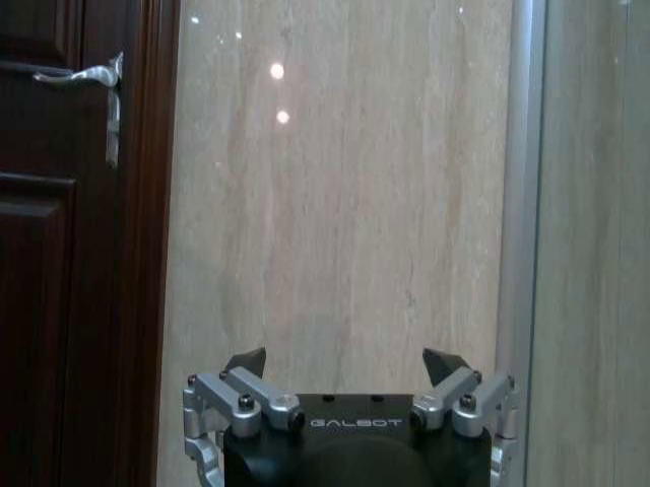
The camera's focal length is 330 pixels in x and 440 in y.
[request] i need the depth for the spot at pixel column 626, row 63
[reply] 0.527 meters
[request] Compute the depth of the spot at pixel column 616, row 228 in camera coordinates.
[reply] 0.532 meters
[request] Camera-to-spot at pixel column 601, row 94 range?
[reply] 0.513 meters
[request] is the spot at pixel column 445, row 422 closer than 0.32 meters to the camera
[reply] yes
